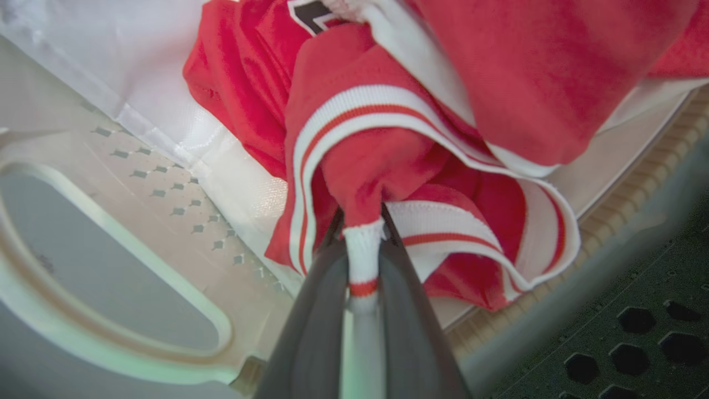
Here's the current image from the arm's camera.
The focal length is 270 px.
(1) which one closer to camera, the point at [599, 236] or the point at [244, 74]?
Solution: the point at [599, 236]
(2) which one closer to camera, the point at [218, 275] or the point at [621, 216]?
Solution: the point at [621, 216]
(3) What depth does the camera see the point at [77, 63] at? (in millimeters) Roughly is fine.
Solution: 106 mm
(4) How long would a straight line from the point at [77, 141] to the point at [77, 63] be? (in millimeters) Roughly is fine.
Solution: 34 mm
(5) distance from camera to the point at [77, 141]? (in millimeters) Roughly is fine.
Solution: 103 mm
